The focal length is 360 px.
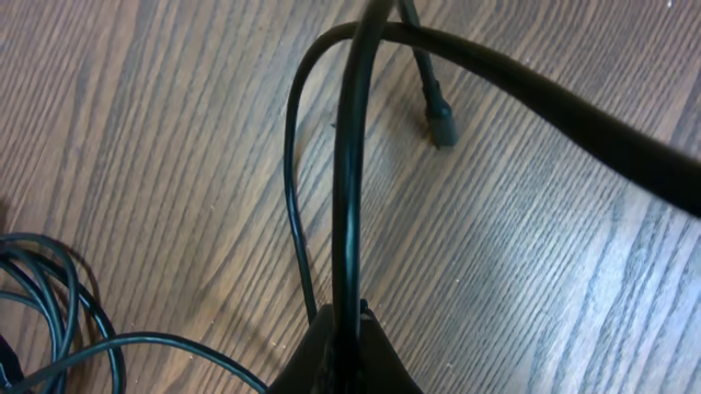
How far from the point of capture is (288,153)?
0.18 m

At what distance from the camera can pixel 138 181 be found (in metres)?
0.20

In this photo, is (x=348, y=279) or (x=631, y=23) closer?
(x=348, y=279)

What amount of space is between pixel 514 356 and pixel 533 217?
0.07 meters

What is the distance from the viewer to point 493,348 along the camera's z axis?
17.2 centimetres

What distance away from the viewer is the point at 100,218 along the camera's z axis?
200 millimetres

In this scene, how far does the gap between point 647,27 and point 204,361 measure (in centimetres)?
27.4

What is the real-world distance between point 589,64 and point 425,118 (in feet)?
0.26

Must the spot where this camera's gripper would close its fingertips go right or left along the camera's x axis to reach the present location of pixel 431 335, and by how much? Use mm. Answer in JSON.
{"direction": "right", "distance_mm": 40}

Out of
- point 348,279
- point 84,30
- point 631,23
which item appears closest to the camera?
point 348,279

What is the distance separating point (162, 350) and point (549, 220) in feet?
0.70

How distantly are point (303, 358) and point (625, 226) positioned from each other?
168 mm

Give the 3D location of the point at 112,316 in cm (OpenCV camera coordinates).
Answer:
(-13.6, 6.8, 20.0)

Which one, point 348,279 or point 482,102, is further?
point 482,102

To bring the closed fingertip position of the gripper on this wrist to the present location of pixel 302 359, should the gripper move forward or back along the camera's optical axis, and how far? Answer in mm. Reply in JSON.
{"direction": "back", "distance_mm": 30}

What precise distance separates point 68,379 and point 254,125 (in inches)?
7.21

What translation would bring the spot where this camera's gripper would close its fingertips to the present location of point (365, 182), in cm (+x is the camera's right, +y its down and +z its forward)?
(0.8, -4.1, 8.4)

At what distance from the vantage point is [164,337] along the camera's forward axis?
0.578 ft

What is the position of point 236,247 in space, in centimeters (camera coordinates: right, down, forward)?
(-6.1, 2.7, 18.9)

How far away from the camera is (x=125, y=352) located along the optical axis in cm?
19.9

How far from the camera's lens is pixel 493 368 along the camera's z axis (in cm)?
17.3

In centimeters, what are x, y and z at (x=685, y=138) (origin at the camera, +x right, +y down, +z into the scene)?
(15.0, -2.7, 15.9)

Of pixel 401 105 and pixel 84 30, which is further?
pixel 84 30

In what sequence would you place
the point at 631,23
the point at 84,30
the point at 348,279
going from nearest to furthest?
the point at 348,279, the point at 631,23, the point at 84,30

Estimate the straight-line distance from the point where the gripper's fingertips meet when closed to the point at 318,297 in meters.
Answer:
0.09

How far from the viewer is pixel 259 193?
186 mm

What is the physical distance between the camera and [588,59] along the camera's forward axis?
163 millimetres
